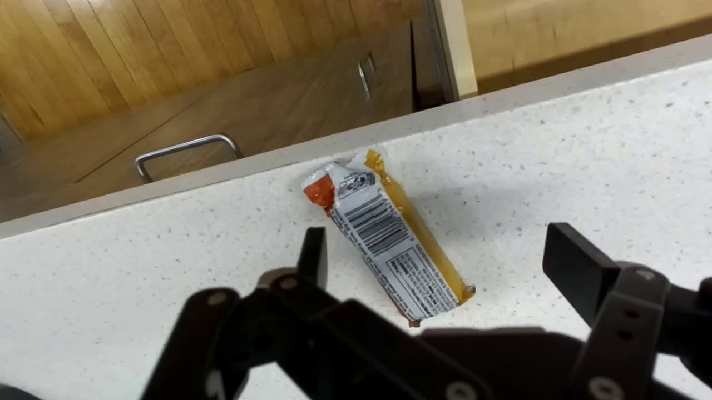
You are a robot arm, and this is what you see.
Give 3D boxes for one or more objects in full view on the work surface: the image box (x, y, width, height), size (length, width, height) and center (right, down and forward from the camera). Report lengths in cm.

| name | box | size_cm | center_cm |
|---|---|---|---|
| snack bar wrapper | [303, 150, 170, 176] | [11.5, 4.4, 2.8] | [2.2, 2.3, 23.8] |

